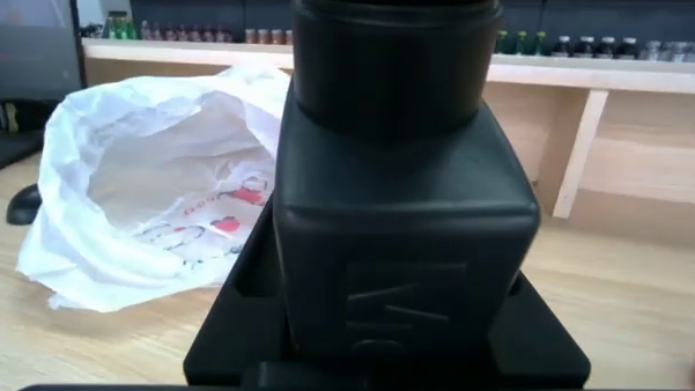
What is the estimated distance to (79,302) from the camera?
0.945 ft

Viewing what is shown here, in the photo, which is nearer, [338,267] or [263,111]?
[338,267]

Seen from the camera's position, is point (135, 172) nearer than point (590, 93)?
No

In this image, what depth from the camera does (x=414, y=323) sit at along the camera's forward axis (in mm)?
64

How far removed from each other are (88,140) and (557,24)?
1877 mm

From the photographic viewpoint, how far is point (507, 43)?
1650 mm

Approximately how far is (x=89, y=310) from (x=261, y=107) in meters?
0.253

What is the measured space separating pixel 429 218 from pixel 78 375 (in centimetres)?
31.2

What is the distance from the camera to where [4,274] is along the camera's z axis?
1.157ft

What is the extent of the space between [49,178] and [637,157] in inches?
26.82

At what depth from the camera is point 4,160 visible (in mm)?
573

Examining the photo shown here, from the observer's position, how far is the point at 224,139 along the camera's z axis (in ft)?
1.794

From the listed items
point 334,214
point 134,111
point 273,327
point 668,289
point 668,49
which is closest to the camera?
point 334,214

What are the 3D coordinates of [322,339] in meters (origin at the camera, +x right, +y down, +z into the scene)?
(-0.005, 0.025, 0.067)

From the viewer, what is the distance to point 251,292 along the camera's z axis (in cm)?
8.2

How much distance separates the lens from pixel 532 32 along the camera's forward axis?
1.715 m

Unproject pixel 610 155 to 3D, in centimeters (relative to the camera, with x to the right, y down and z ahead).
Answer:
(34.7, -5.3, 51.4)

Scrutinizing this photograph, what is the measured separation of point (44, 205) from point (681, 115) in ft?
2.292

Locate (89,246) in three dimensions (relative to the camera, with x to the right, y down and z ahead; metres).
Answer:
(-0.233, 0.047, 0.334)

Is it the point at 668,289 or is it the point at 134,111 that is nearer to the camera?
the point at 668,289

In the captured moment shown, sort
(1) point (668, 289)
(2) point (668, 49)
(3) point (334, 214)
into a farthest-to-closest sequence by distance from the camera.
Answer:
1. (2) point (668, 49)
2. (1) point (668, 289)
3. (3) point (334, 214)

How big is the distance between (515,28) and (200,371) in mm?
2001

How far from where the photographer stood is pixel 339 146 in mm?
61
